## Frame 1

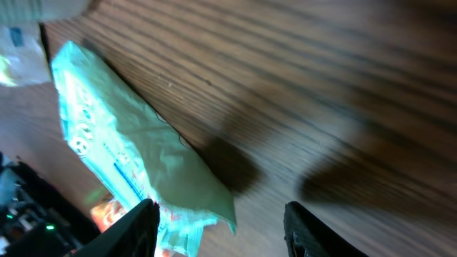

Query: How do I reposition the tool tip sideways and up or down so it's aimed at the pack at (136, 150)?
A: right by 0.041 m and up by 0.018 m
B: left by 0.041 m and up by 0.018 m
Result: B
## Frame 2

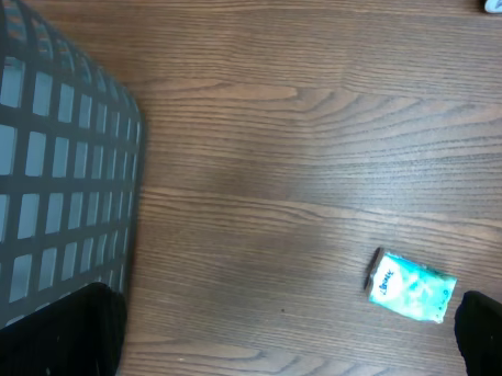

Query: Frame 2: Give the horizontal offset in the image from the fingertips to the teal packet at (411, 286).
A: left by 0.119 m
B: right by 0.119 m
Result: B
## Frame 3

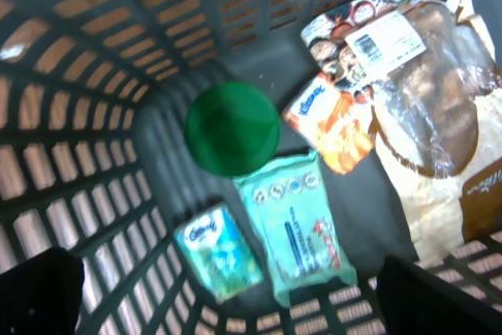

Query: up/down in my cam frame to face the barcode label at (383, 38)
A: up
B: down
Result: A
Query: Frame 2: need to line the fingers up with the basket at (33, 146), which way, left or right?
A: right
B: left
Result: B
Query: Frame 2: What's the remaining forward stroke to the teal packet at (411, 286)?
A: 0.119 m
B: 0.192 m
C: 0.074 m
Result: B
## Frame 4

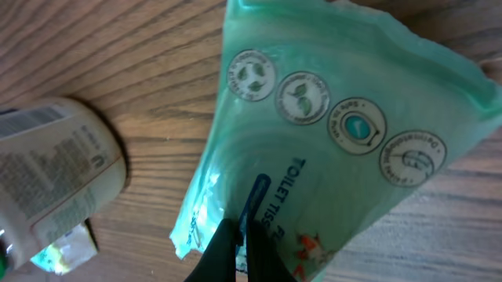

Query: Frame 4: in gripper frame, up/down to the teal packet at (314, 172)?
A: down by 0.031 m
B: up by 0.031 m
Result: B
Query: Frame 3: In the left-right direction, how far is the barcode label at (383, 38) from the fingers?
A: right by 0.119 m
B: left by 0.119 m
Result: A
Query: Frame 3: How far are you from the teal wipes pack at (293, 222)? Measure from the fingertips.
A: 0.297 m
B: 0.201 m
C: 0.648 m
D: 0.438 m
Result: B
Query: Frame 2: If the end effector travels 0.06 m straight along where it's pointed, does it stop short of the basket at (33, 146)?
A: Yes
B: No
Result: A
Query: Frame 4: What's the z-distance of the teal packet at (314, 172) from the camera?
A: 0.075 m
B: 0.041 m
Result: A
